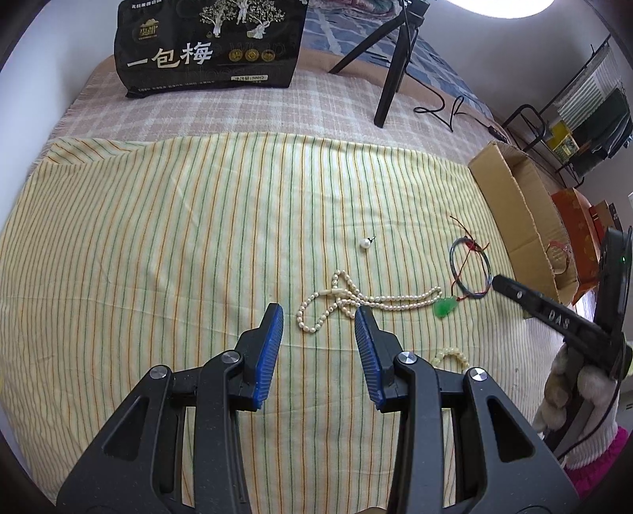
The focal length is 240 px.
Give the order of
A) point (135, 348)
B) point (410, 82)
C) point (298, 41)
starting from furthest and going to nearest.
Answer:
point (410, 82) → point (298, 41) → point (135, 348)

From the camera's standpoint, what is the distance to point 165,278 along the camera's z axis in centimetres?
15.1

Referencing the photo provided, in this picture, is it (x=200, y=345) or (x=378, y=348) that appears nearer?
(x=378, y=348)

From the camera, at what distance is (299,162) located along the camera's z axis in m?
0.221

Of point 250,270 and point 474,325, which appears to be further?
point 474,325

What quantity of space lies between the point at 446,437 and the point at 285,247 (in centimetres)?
23.7

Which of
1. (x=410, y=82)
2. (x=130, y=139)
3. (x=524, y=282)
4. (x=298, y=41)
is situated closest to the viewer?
(x=130, y=139)

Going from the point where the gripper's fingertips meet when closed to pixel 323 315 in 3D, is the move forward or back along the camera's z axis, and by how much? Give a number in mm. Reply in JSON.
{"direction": "forward", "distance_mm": 44}

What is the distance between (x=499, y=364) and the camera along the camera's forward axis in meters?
0.200

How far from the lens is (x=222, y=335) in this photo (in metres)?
0.150

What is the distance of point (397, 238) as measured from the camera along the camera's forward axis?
21.8cm

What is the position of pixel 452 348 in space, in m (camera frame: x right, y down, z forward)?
(0.125, 0.092, 0.188)

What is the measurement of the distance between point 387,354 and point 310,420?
0.363ft

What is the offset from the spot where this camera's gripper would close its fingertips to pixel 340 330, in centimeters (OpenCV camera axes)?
(1.8, 2.6, 4.4)

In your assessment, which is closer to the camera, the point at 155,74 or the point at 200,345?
the point at 200,345

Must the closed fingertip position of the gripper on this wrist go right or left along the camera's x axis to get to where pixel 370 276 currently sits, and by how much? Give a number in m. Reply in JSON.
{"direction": "right", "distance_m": 0.044}

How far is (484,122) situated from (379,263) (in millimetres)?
548

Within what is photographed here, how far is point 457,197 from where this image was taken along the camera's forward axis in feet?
0.888

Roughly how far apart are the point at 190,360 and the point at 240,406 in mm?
99

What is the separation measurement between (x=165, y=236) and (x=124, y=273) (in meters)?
0.045

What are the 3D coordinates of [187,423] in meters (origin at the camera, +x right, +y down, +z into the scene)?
(-0.090, 0.121, 0.119)

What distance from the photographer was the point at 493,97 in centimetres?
131.3

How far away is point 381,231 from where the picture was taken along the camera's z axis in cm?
21.7

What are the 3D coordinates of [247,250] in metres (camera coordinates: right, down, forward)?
(-0.052, 0.001, 0.177)

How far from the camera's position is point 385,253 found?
8.23 inches

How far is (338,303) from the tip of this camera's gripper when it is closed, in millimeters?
52

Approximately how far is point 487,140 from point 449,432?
53.1 cm
